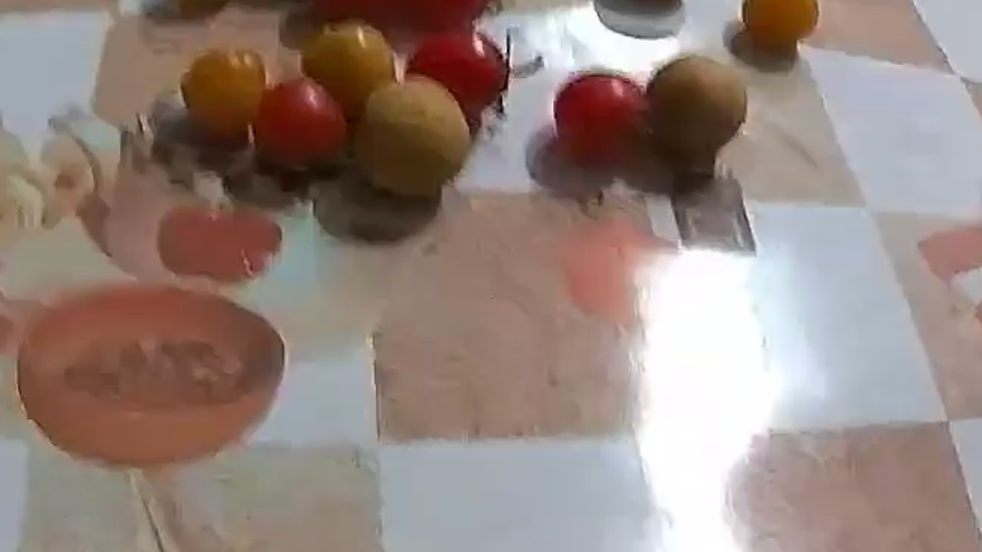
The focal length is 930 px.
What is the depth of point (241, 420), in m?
0.173
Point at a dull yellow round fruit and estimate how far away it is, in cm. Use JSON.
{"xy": [417, 137], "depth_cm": 19.0}
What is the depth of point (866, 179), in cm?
22.7
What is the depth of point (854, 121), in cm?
23.9
